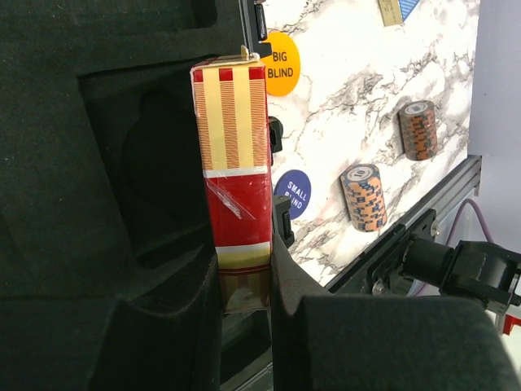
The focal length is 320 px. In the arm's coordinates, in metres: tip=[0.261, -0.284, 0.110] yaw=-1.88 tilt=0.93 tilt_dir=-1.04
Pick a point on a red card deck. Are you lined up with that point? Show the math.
Red card deck: pixel (236, 163)
Where the gripper would land if it went straight down: (199, 219)
Error right in the picture ≈ -0.029 m, ignoring height (the point only appears right of the landing spot because of the viewpoint)
Error up in the picture ≈ 0.040 m
Picture right, in the arm's axes = (cos(yaw), sin(yaw)) = (cos(-1.88), sin(-1.88)) = (-0.304, -0.953)
Picture up, in the arm's axes = (-sin(yaw), cos(yaw)) = (0.953, -0.304)
Move = error right × picture right + error up × picture up = -0.029 × (-0.304, -0.953) + 0.040 × (0.953, -0.304) = (0.047, 0.015) m
Goal = tip + move = (0.261, -0.284) + (0.047, 0.015) = (0.308, -0.269) m
Distance to move = √(0.047² + 0.015²) = 0.049 m
Lined up (within 0.02 m)? 0.049 ≥ 0.02, so no
